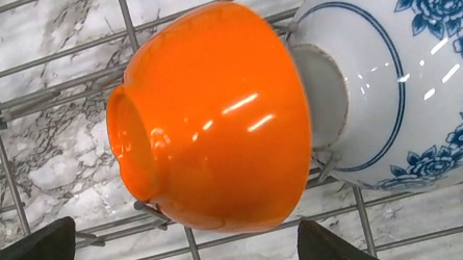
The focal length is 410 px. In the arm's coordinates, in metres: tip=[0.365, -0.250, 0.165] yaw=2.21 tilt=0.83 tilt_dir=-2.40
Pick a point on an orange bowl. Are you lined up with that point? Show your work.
Orange bowl: at (208, 123)
Spot straight below the gripper: (197, 216)
Offset right in the image ≈ 0.007 m
Offset up in the image ≈ 0.040 m
Image right, in the arm's axes = (cos(yaw), sin(yaw)) = (cos(2.21), sin(2.21)) = (-0.597, 0.803)
Image up, in the arm's axes = (-sin(yaw), cos(yaw)) = (-0.803, -0.597)
Move = offset right × image right + offset up × image up = 0.007 × (-0.597, 0.803) + 0.040 × (-0.803, -0.597) = (-0.036, -0.018) m
Goal = tip + move = (0.365, -0.250) + (-0.036, -0.018) = (0.329, -0.268) m
Length of the move = √((-0.036)² + (-0.018)²) = 0.040 m
Lined up (within 0.02 m)? 0.040 ≥ 0.02, so no
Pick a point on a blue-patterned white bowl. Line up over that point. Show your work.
Blue-patterned white bowl: at (410, 45)
Spot straight below the gripper: (197, 216)
Offset right in the image ≈ 0.082 m
Offset up in the image ≈ 0.066 m
Image right, in the arm's axes = (cos(yaw), sin(yaw)) = (cos(2.21), sin(2.21)) = (-0.597, 0.803)
Image up, in the arm's axes = (-sin(yaw), cos(yaw)) = (-0.803, -0.597)
Move = offset right × image right + offset up × image up = 0.082 × (-0.597, 0.803) + 0.066 × (-0.803, -0.597) = (-0.102, 0.026) m
Goal = tip + move = (0.365, -0.250) + (-0.102, 0.026) = (0.263, -0.224) m
Length of the move = √((-0.102)² + 0.026²) = 0.105 m
Lined up before moving (within 0.02 m)? 0.105 ≥ 0.02, so no
